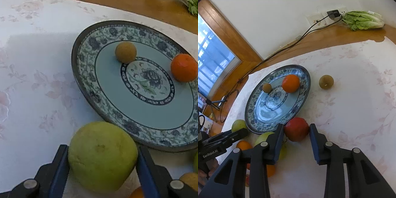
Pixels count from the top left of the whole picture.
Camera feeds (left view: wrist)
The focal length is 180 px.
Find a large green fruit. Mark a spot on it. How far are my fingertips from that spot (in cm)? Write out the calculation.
Where the fingertips would meet: pixel (101, 150), depth ≈ 13.1 cm
Large green fruit: pixel (103, 156), depth ≈ 9.4 cm
Ahead = object depth − fingertip depth = 9.4 − 13.1 = -3.7 cm
Right of the fingertips ≈ 0.1 cm
Down from the fingertips ≈ -0.7 cm
Total distance = √(ahead² + right² + down²) = √((-3.7)² + 0.1² + (-0.7)²) = 3.8 cm
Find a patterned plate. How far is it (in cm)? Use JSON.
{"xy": [85, 85], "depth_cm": 15.0}
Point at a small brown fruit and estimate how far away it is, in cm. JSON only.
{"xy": [125, 51], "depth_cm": 18.0}
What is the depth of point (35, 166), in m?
0.116
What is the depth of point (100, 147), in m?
0.096
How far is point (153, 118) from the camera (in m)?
0.163
